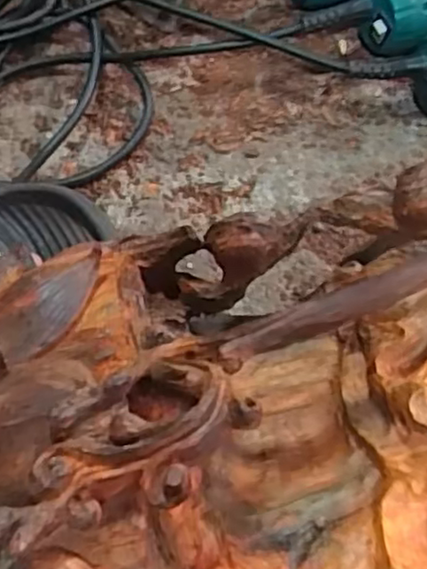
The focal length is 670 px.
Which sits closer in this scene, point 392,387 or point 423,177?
point 392,387

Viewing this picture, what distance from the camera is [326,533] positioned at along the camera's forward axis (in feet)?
0.59

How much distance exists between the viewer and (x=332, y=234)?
39.8cm

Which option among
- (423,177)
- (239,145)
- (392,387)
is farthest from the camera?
(239,145)

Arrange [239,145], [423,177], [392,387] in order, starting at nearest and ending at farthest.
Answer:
[392,387] < [423,177] < [239,145]

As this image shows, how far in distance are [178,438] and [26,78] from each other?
0.37 metres

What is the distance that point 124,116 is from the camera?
441 millimetres

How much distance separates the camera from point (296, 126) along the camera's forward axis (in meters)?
0.43

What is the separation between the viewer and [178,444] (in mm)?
148

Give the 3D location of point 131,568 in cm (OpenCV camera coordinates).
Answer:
(-1.8, 6.3, 15.5)

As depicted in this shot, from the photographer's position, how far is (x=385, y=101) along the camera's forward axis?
43.8 cm

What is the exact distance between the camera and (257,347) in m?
0.17

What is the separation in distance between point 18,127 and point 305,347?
0.29 m

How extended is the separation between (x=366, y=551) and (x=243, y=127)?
1.012ft

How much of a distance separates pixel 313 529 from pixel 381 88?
337 millimetres

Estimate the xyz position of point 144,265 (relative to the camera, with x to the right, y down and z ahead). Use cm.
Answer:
(-2.8, -0.8, 27.2)

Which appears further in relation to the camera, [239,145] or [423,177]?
[239,145]

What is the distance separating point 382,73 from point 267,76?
80 mm

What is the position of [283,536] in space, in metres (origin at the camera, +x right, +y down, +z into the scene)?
(0.019, 0.066, 0.183)

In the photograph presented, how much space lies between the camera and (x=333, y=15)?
16.57 inches

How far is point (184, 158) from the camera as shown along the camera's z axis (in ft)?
1.39

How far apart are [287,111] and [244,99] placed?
31mm
